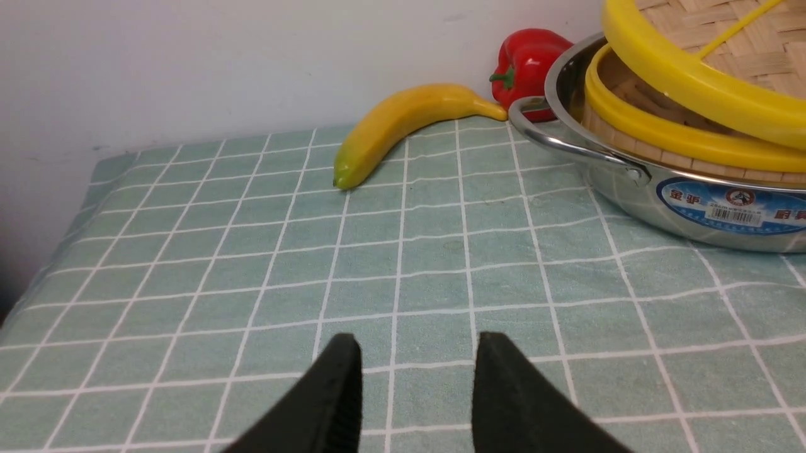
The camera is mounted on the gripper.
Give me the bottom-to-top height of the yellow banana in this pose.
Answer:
~3.4 centimeters
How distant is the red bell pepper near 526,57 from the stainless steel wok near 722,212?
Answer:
~22.4 centimeters
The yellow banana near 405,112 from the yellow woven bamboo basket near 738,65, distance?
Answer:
~26.7 centimeters
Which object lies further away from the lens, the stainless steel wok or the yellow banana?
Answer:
the yellow banana
